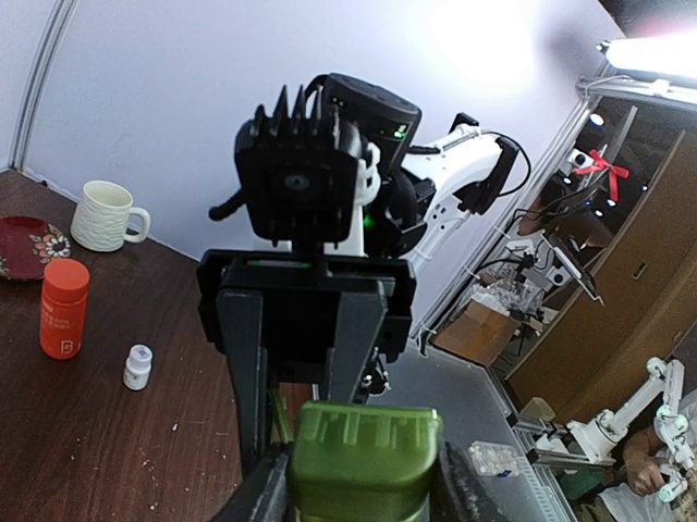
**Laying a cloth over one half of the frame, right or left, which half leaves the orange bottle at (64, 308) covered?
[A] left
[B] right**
[A]

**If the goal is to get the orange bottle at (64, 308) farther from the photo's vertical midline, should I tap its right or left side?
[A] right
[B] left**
[A]

